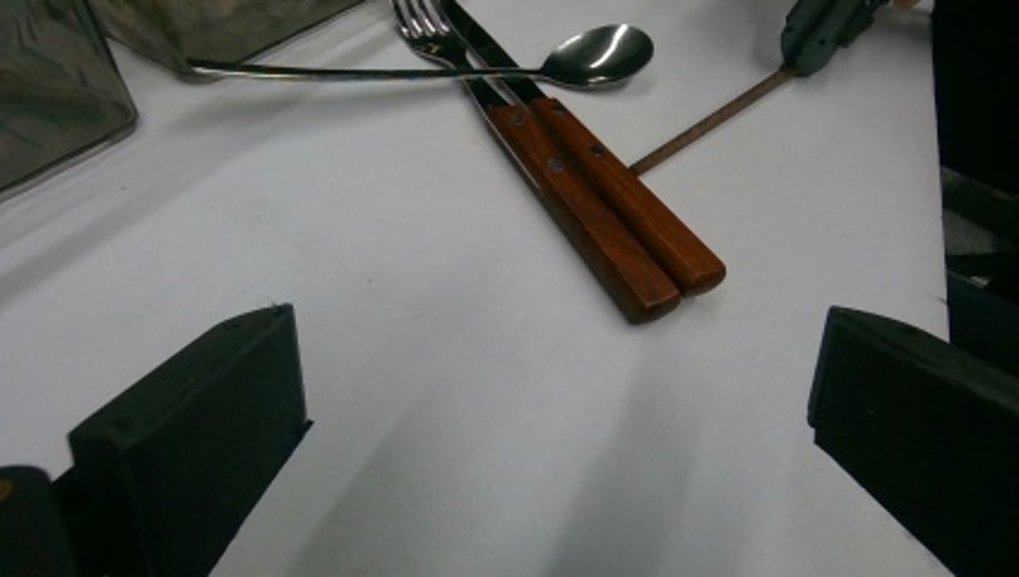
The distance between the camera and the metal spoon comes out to 22 cm.
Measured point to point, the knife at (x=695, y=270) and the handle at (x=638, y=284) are 2 cm apart.
